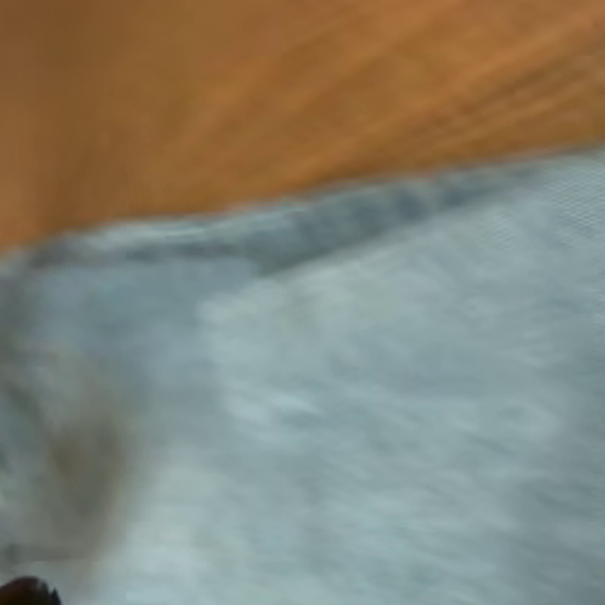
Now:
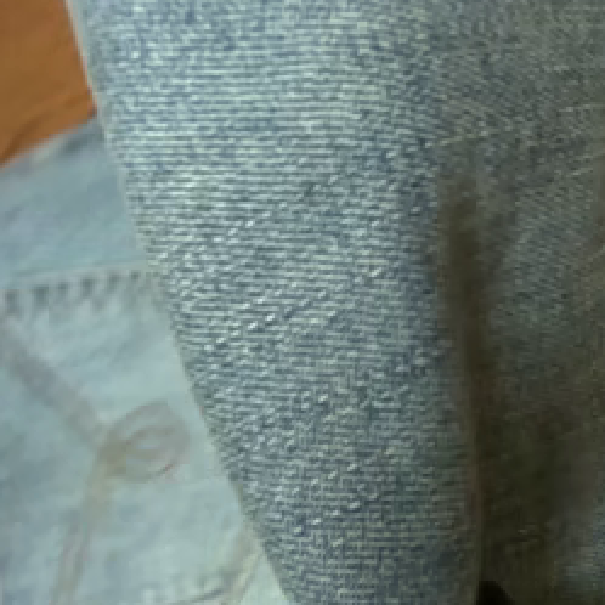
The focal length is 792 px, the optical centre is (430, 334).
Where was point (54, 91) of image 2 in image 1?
[138, 101]
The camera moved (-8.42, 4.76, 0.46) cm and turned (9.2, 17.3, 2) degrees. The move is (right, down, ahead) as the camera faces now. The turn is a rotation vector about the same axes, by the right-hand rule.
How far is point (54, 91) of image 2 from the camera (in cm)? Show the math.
Match in image 1: (138, 101)
Lens distortion: small
With the camera's turn undone = (138, 101) rotated by (-9.2, -17.3, -2) degrees = (-168, 222)
Shift in x = -168 - 54 = -222 px
Pixels from centre = -168 - 430 = -598 px
Depth = (focal length · move right - pixels from centre · move ahead) / shift = (792 · (-8.42) - (-598) · 0.46) / (-222) = (-6668.64 - (-275.08)) / (-222) = -6393.56 / (-222) = 28.8 cm
